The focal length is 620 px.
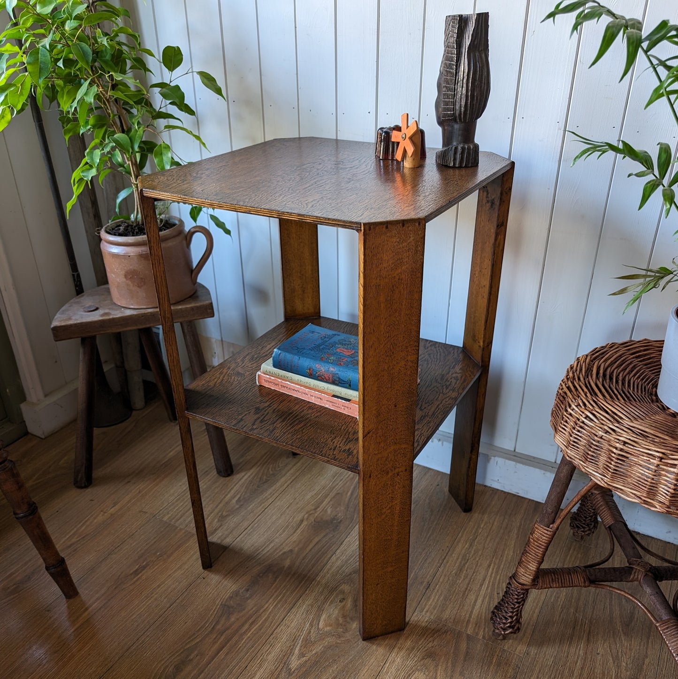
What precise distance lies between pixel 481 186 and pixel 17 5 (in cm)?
120

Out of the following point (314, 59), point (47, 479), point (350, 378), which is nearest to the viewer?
point (350, 378)

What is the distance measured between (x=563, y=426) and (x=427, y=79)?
0.80 metres

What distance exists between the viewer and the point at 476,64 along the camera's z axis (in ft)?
3.59

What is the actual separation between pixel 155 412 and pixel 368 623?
41.8 inches

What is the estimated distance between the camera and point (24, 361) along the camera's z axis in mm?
1814

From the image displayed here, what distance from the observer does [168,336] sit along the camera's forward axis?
1230 millimetres

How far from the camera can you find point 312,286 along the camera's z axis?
1598 millimetres

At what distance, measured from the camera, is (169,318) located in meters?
1.24

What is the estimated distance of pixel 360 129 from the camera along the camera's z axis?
58.8 inches

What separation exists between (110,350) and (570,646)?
1.59m

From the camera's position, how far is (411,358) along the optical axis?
40.2 inches

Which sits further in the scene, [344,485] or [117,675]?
[344,485]

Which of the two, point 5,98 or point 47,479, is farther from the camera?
point 47,479

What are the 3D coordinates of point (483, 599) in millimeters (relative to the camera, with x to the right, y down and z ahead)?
(324, 582, 1395)

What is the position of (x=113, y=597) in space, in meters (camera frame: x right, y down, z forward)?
(-0.51, 0.59, 1.41)

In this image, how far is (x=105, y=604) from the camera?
1.40 metres

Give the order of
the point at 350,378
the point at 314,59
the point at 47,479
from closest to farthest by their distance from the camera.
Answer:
1. the point at 350,378
2. the point at 314,59
3. the point at 47,479

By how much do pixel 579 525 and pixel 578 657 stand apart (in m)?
0.34

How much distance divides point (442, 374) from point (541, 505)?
1.75 feet

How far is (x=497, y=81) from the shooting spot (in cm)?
130

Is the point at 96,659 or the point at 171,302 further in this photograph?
the point at 171,302

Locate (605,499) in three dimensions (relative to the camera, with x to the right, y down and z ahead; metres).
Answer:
(0.58, 0.35, 1.35)
